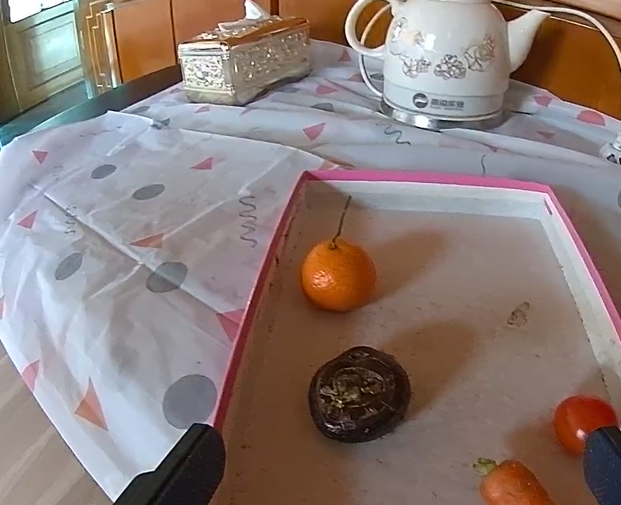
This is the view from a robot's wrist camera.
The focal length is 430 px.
<question>Find the real distance, not the image one, between the white kettle at <448, 53> and the silver tissue box at <243, 59>. Answer in cm.</question>
<answer>27.2</answer>
<question>What's nearer the camera in this picture, the point at <76, 400> or the point at <620, 104>?</question>
<answer>point at <76, 400></answer>
<question>Find the distance between the point at <564, 310> and the point at <76, 400>. Answer in cm.</question>
<answer>30.9</answer>
<question>From the camera's viewpoint, is the silver tissue box at <243, 59> closer in than the dark round fruit at <359, 393>? Reply YES or NO.</question>
<answer>NO.</answer>
